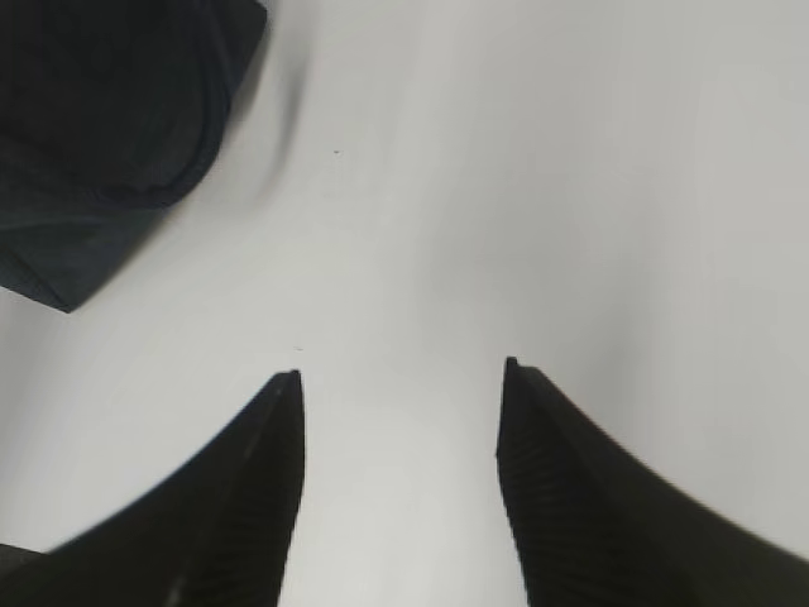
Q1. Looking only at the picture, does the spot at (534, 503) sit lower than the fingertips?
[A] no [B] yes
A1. [B] yes

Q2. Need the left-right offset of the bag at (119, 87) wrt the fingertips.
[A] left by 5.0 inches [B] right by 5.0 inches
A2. [A] left by 5.0 inches

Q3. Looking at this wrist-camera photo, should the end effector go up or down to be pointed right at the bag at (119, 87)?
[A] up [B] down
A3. [A] up

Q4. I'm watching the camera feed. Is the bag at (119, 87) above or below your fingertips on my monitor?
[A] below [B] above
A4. [B] above

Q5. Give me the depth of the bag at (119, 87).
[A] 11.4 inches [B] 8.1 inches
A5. [A] 11.4 inches

